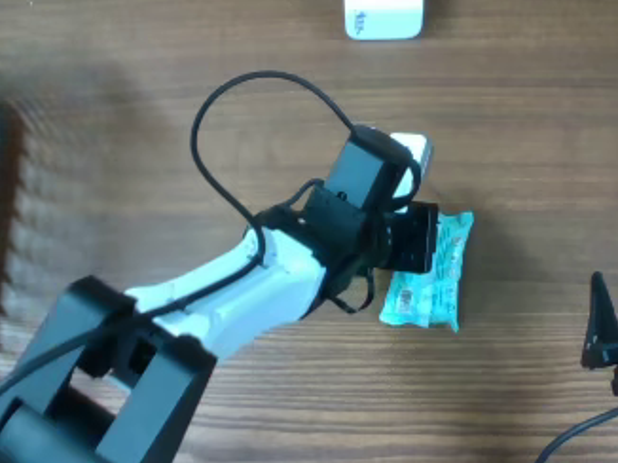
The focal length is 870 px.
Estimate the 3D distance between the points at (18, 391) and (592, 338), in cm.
46.9
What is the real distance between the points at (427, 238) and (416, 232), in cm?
1.3
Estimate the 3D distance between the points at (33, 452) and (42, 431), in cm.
1.2
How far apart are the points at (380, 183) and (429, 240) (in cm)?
11.1
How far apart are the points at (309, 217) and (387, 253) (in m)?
0.10
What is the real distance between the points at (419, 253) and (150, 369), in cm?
38.4
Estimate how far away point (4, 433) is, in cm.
46.9
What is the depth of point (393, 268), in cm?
81.6
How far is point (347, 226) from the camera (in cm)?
69.9
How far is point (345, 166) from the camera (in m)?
0.69
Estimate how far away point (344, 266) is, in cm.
66.5
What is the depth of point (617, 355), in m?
0.68
